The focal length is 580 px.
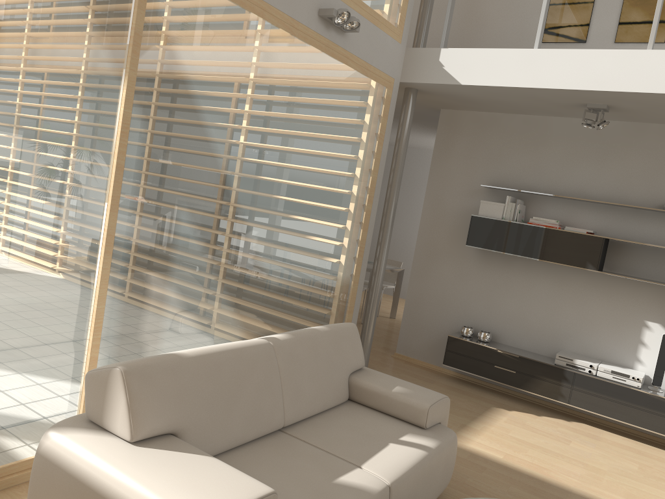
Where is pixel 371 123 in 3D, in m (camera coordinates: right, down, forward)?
(0.32, -1.06, 4.84)

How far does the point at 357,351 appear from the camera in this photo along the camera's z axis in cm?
352

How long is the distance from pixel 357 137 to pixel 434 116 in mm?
2222

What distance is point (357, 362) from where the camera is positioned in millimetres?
3500

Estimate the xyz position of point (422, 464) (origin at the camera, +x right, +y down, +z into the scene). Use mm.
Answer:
(440, 1049, 2816)

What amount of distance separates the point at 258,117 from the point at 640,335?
12.5ft

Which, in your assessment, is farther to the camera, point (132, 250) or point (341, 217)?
point (341, 217)

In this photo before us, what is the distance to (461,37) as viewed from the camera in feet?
19.5

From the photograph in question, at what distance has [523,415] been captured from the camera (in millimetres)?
5060

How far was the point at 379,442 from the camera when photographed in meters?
2.90

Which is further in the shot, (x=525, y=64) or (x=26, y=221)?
(x=525, y=64)

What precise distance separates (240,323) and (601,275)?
10.9 ft

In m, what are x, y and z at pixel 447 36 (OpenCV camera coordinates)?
(0.99, -1.84, 4.97)

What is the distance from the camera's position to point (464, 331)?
5.70 metres

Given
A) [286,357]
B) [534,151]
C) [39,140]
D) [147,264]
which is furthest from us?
[534,151]

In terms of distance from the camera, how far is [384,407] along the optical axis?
3.29m

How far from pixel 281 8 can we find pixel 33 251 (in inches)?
83.3

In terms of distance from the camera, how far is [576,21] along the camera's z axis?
5.35m

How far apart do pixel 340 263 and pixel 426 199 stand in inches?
67.1

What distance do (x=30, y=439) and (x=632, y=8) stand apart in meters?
5.63

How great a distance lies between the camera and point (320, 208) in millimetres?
4453

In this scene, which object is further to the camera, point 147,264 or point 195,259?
point 195,259

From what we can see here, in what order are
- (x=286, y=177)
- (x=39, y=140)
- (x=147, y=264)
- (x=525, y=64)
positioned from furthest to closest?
1. (x=525, y=64)
2. (x=286, y=177)
3. (x=147, y=264)
4. (x=39, y=140)
